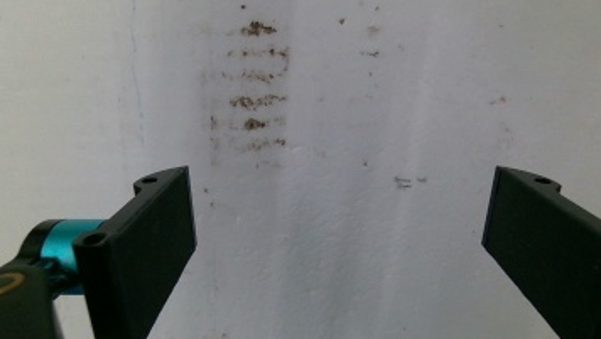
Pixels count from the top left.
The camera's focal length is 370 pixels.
**Question:** Tell me if the smudges located at (252, 86) is beyond 320 millimeters from the camera. (yes/no)
**Answer:** no

**Question:** Estimate the camera's range to the point at (233, 76). A rough figure will do. Reply in plain English.
**Answer:** The point at (233, 76) appears at a camera distance of 181 millimeters.

**Question:** Could you work out the distance between the smudges located at (252, 86) and the point at (206, 321)? A rough figure will do. Reply in plain English.
**Answer:** The 3D distance between the smudges located at (252, 86) and the point at (206, 321) comes to 137 millimeters.

**Question:** depth from camera for the point at (186, 150)
A rough figure will do. Reply in plain English.
**Answer:** From the lens, the point at (186, 150) is about 192 millimeters away.

**Question:** Quick sanity check: the point at (470, 26) more than 100 millimeters out from the camera? (yes/no)
**Answer:** yes

